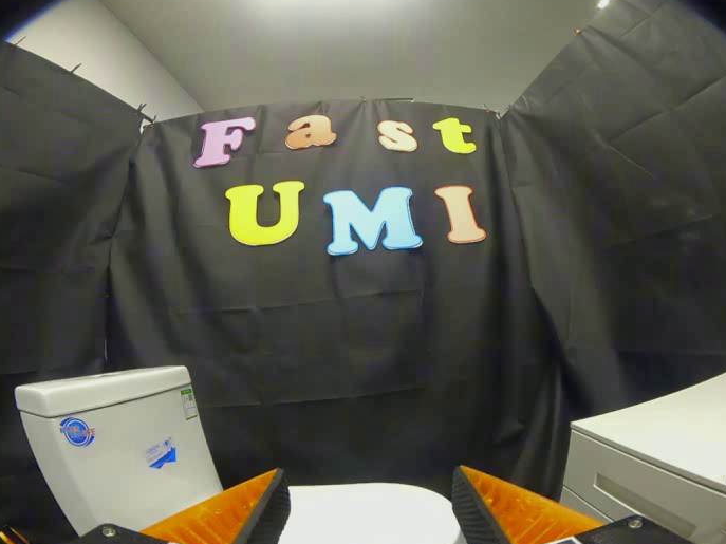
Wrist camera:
3D distance between the point at <599, 153> and the point at <118, 380> ... 1.47 metres
distance to the point at <226, 200> minus distance to the point at <599, 153> ... 0.43 metres
farther target (the point at <419, 208>, the point at <393, 338>) ... the point at <419, 208>
